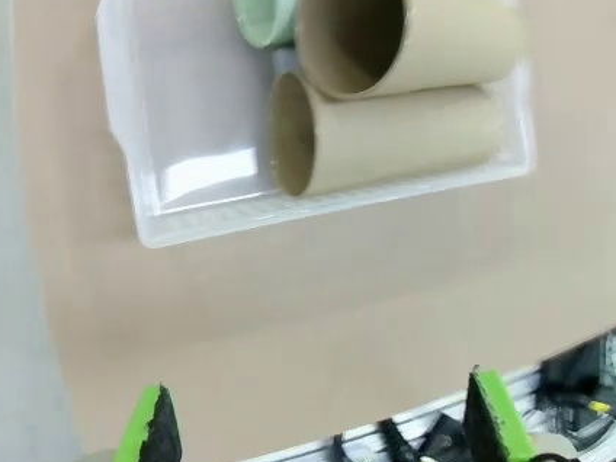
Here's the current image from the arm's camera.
pixel (449,436) or pixel (424,128) farther away ... pixel (449,436)
pixel (89,112) distance to camera ... 34.4 centimetres
pixel (173,359) depth ... 37.7 centimetres
sensor-to-pixel (408,180) distance ... 37.5 centimetres
pixel (161,426) z distance from camera ... 12.4 centimetres
